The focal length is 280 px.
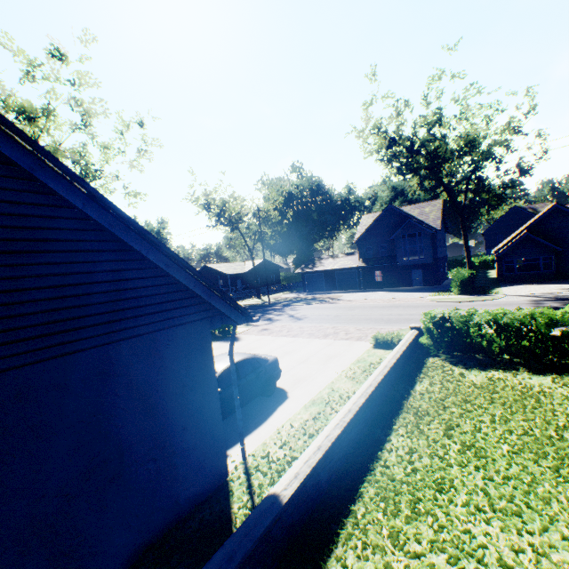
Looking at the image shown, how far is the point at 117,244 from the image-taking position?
15.1ft

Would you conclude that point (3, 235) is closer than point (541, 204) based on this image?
Yes

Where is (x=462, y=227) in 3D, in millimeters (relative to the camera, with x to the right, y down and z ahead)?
(16682, -5367, 26625)

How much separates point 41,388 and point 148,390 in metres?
1.51

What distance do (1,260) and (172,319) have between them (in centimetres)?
249

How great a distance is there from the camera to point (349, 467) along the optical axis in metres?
6.02

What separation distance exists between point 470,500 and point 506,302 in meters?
20.7

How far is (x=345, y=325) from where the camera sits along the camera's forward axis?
19.3 meters

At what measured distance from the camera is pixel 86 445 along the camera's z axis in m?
4.10

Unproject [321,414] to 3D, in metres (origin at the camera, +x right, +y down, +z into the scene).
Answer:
(1.08, 3.81, 8.32)

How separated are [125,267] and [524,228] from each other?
38310 millimetres

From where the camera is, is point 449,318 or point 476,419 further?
point 449,318

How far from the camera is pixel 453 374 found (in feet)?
32.7

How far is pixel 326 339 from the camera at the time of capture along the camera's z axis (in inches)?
651

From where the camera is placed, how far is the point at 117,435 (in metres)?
4.45

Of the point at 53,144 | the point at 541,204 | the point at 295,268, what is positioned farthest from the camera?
the point at 295,268

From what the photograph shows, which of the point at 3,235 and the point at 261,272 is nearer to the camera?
the point at 3,235

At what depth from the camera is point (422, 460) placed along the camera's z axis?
6.03 meters

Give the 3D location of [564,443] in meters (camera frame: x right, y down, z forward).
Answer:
(5.90, 3.35, 6.00)

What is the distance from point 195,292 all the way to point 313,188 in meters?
68.4

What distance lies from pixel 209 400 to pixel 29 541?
297 centimetres

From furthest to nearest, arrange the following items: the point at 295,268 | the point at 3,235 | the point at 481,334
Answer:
the point at 295,268 > the point at 481,334 > the point at 3,235

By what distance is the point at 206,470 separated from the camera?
574cm
